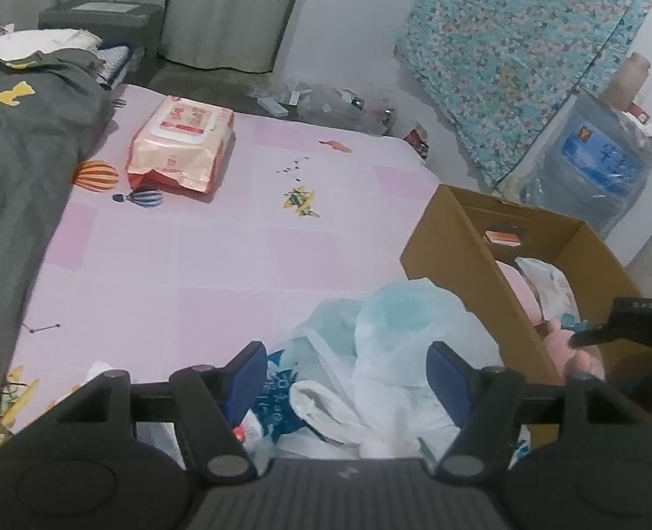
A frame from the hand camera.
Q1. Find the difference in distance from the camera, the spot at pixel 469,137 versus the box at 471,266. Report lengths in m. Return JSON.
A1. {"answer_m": 1.095}

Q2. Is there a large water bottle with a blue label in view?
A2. Yes, a large clear bottle with a blue label is at the right side of the photo.

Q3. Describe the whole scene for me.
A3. A robot's black and blue gripper reaches over a pink sheet printed with hot-air balloons. On the sheet are a pink and white package, a crumpled pale plastic bag and an open cardboard box with pink items inside. A dark grey cover lies on the left, and a large water bottle and a blue floral cloth are at the upper right.

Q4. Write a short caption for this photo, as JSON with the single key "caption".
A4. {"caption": "A robot gripper over a pink sheet with a plastic bag, a wrapped package and an open cardboard box"}

